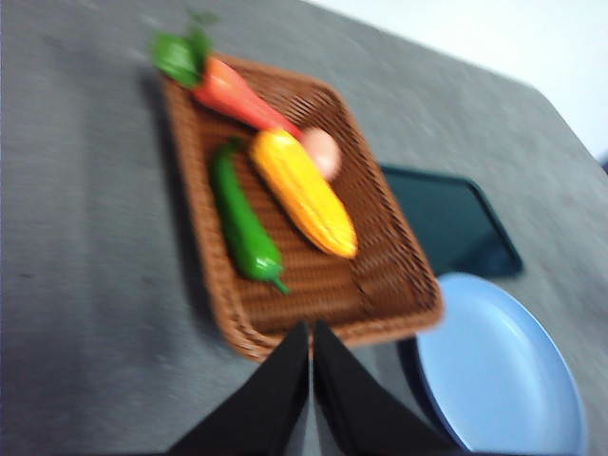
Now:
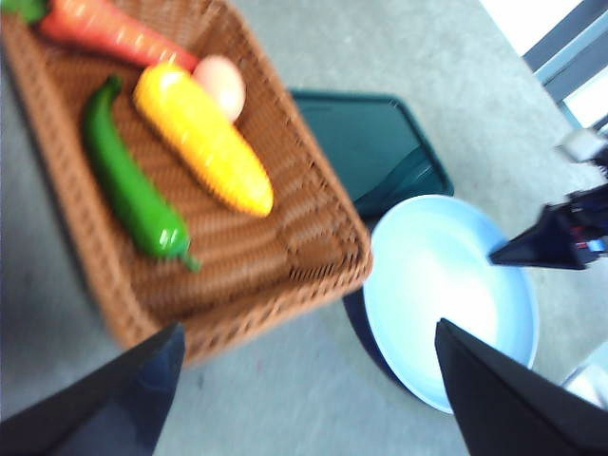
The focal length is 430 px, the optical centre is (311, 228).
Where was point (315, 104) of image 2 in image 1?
[396, 177]
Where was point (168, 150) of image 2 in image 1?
[272, 198]
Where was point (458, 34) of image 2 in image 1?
[532, 134]
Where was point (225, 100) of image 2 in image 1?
[324, 163]
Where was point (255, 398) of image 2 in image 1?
hidden
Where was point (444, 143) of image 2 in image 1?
[516, 228]
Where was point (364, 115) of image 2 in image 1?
[439, 192]
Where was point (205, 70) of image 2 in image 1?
[309, 139]
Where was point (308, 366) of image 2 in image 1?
hidden
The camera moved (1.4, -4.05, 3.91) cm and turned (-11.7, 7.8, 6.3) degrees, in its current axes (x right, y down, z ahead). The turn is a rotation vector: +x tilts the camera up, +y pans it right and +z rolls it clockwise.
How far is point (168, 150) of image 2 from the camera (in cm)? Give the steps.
In image 1: (272, 198)
Lens distortion: small
With the camera's turn undone = (272, 198) rotated by (11.7, -7.8, -6.3) degrees = (201, 114)
Parallax in y = 114 − 150 = -36 px
Pixels from centre = 114 − 228 = -114 px
Depth = (focal length × move down − pixels from centre × move ahead) ÷ parallax = (430 × (-4.05) − (-114) × 3.91) ÷ (-36) = (-1741.5 − (-445.74)) ÷ (-36) = -1295.76 ÷ (-36) = 36.0 cm
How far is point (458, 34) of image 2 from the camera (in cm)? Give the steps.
In image 1: (532, 134)
Lens distortion: small
With the camera's turn undone = (532, 134) rotated by (11.7, -7.8, -6.3) degrees = (459, 23)
Parallax in y = 23 − 34 = -11 px
Pixels from centre = 23 − 228 = -205 px
Depth = (focal length × move down − pixels from centre × move ahead) ÷ parallax = (430 × (-4.05) − (-205) × 3.91) ÷ (-11) = (-1741.5 − (-801.55)) ÷ (-11) = -939.95 ÷ (-11) = 85.5 cm
